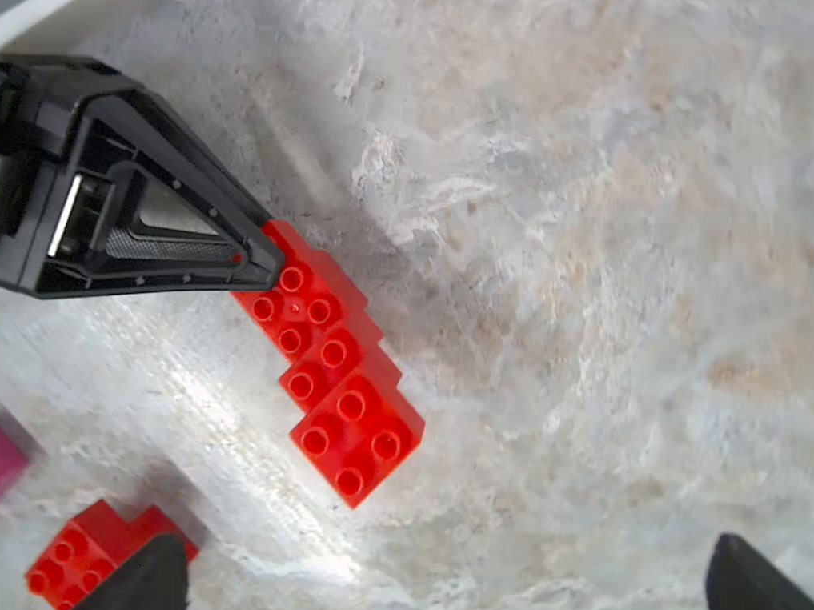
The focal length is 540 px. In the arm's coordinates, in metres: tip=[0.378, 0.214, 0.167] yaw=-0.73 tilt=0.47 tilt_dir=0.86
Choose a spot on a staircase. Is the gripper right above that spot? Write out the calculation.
Staircase: at (335, 373)
Going straight down, the gripper lands at: (463, 375)
Error right in the picture ≈ -0.048 m
Error up in the picture ≈ 0.011 m
Picture right, in the arm's axes = (cos(yaw), sin(yaw)) = (cos(-0.73), sin(-0.73)) = (0.745, -0.667)
Picture up, in the arm's axes = (-sin(yaw), cos(yaw)) = (0.667, 0.745)
Move = error right * picture right + error up * picture up = -0.048 * (0.745, -0.667) + 0.011 * (0.667, 0.745) = (-0.028, 0.040) m
Target = tip + move = (0.378, 0.214) + (-0.028, 0.040) = (0.350, 0.254) m
Length of the move = sqrt((-0.028)^2 + 0.040^2) = 0.049 m
Lined up (within 0.02 m)? 0.049 >= 0.02, so no
